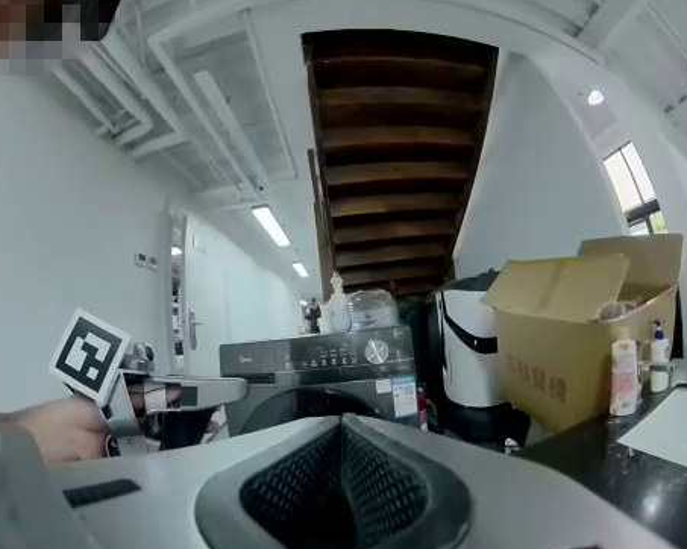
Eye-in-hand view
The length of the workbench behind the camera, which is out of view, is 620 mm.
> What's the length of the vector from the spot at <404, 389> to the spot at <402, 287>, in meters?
Approximately 2.07 m
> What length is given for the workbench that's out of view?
620 mm
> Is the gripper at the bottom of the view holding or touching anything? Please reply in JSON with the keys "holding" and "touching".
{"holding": null, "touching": null}
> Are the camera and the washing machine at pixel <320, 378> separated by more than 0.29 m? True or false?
True
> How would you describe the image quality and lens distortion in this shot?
The picture is a bit soft, with strong wide-angle distortion that bends straight lines near the edges.
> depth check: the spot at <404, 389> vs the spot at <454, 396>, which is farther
The spot at <454, 396>
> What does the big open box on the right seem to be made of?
It seems to be made of brown cardboard.
